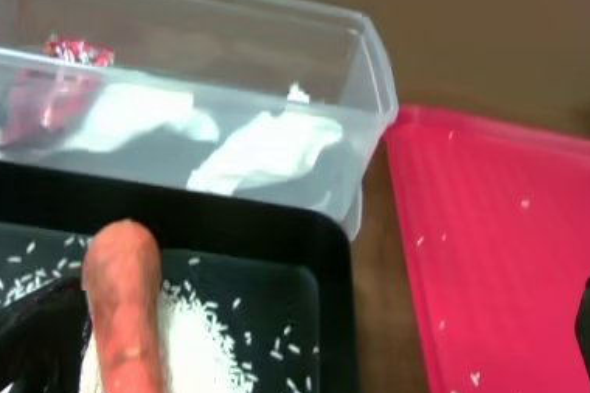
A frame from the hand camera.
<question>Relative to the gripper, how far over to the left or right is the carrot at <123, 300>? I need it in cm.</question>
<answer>Left: 10.0 cm</answer>
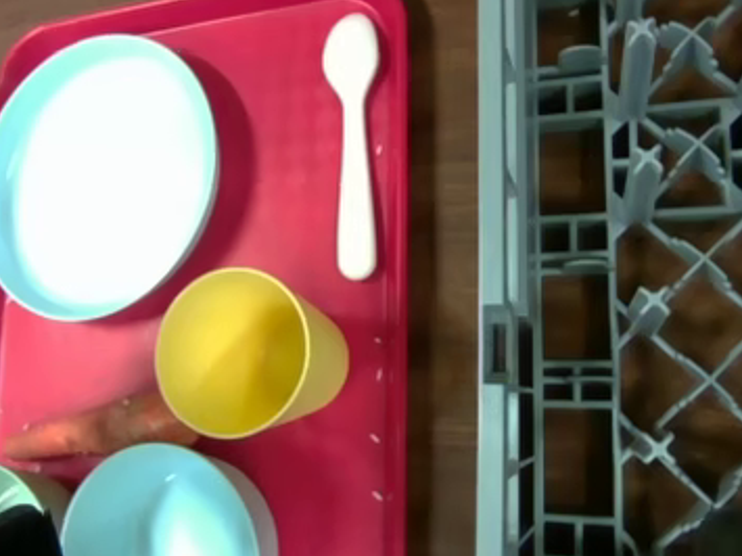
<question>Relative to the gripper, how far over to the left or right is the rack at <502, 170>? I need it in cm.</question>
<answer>Right: 4.9 cm</answer>
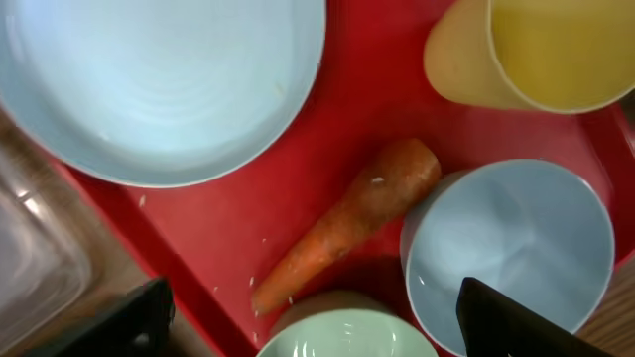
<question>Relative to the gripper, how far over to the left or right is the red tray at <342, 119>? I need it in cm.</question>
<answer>Right: 1.6 cm</answer>
